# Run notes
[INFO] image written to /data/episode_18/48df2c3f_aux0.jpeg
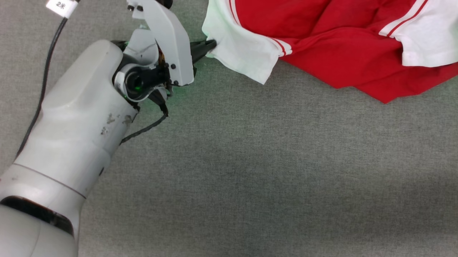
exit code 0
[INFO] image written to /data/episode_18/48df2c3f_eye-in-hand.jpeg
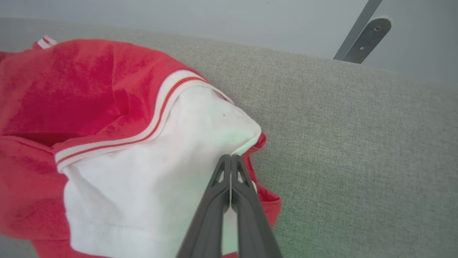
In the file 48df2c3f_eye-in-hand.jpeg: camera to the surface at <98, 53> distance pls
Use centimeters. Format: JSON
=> {"result_cm": 14.0}
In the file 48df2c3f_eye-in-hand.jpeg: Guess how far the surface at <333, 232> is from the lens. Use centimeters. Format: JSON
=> {"result_cm": 12.0}
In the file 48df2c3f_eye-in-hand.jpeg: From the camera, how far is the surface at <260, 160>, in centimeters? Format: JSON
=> {"result_cm": 14.2}
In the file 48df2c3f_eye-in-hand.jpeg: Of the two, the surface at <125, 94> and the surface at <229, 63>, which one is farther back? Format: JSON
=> {"result": "surface at <229, 63>"}
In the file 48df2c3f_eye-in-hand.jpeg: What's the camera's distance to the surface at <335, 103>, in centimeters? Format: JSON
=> {"result_cm": 16.0}
